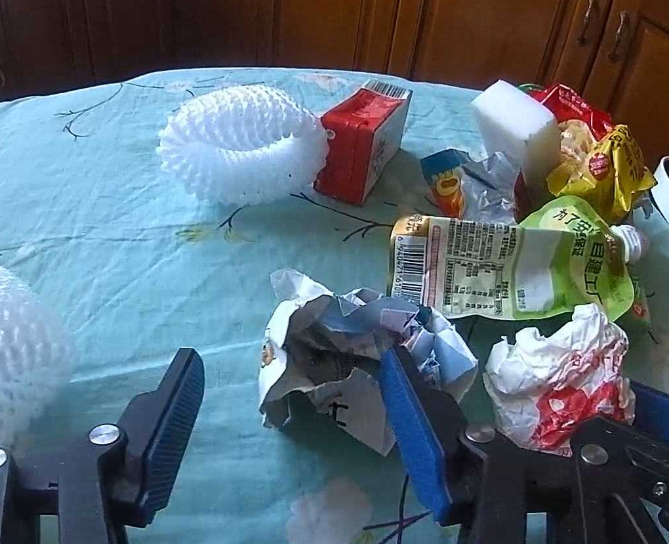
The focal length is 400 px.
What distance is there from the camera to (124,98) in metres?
0.320

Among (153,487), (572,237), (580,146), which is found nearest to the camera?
(153,487)

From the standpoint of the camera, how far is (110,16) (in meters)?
0.950

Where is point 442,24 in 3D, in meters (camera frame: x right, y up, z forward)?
(0.247, 0.525, 0.755)

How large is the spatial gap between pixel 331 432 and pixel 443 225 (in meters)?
0.104

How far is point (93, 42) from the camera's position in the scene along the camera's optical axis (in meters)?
0.959

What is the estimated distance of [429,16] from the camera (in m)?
0.757

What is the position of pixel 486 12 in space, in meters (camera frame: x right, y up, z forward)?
(0.328, 0.523, 0.685)

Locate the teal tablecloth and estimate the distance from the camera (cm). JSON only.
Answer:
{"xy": [103, 263], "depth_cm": 19.3}

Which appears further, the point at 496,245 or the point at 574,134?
the point at 574,134

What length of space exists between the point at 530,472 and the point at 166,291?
17.3cm

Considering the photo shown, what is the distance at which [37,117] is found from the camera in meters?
0.292

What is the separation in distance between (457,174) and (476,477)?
0.691 ft

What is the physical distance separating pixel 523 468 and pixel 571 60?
0.854 metres

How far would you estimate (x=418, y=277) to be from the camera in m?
0.195

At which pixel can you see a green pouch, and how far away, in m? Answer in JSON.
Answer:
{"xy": [516, 270], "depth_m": 0.189}

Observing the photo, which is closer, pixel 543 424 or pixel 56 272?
pixel 543 424

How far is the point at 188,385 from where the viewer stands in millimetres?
101

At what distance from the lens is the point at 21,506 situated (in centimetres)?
5.3

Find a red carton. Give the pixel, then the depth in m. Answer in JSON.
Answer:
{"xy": [362, 151], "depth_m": 0.237}

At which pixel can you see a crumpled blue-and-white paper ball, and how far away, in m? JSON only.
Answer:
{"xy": [352, 348], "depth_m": 0.145}
